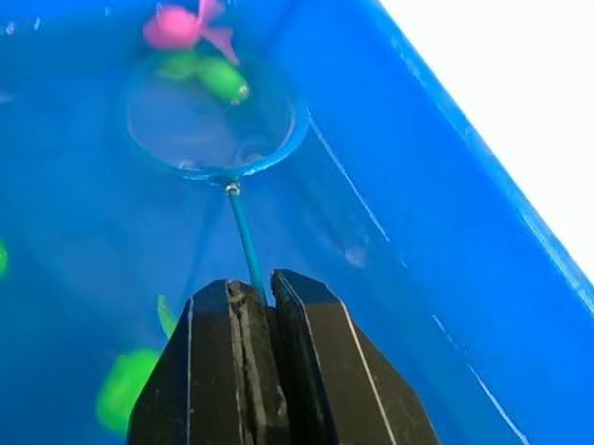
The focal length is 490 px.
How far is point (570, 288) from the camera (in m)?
0.143
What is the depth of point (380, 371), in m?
0.064
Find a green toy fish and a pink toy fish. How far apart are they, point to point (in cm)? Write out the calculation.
Green toy fish: pixel (215, 73), depth ≈ 19.6 cm
Pink toy fish: pixel (176, 29), depth ≈ 19.3 cm
Gap in the image plane ≈ 2.2 cm
Depth gap = 19.6 - 19.3 = 0.3 cm
Distance = √(gap in the image plane² + depth gap²) = √(2.2² + 0.3²) = 2.2 cm
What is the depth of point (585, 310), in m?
0.141
